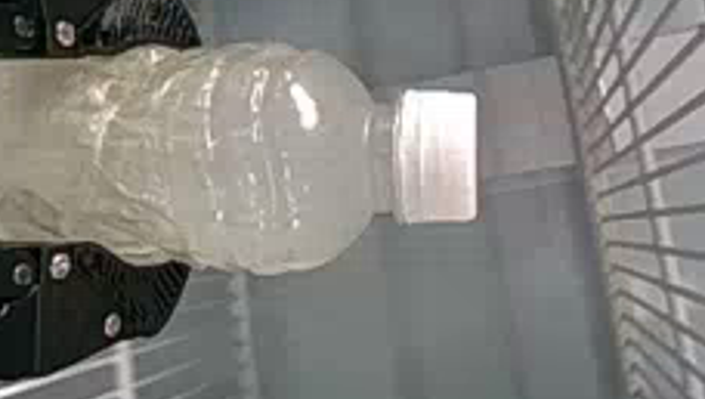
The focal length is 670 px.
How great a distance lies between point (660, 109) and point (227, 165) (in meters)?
0.397

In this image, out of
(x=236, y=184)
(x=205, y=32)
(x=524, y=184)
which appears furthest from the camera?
(x=205, y=32)

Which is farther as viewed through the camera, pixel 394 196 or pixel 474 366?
pixel 474 366

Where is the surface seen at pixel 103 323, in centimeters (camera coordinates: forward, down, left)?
(14.9, 2.6, 5.2)

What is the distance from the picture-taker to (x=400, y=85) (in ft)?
1.748

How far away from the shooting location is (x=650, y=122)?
17.88 inches

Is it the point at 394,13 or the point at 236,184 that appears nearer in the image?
the point at 236,184

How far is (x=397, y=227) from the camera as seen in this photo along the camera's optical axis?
0.529 m

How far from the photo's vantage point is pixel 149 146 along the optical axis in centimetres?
14.3

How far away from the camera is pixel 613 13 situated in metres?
0.313

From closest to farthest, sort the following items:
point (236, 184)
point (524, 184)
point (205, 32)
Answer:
point (236, 184)
point (524, 184)
point (205, 32)

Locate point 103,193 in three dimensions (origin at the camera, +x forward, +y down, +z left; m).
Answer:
(0.146, -0.002, 0.052)

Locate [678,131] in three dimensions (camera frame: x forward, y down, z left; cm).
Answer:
(46.2, -4.8, -23.4)

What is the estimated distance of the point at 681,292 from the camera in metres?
0.280

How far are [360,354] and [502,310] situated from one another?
0.115 m

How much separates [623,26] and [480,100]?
206 millimetres

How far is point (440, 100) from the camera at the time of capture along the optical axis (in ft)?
0.482

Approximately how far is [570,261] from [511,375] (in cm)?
9.7

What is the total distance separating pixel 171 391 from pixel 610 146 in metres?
0.378

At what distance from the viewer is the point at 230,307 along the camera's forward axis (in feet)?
1.771

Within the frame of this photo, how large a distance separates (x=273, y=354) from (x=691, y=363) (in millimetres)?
332

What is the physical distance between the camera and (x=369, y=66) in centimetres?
54.0

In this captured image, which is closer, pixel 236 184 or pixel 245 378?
pixel 236 184
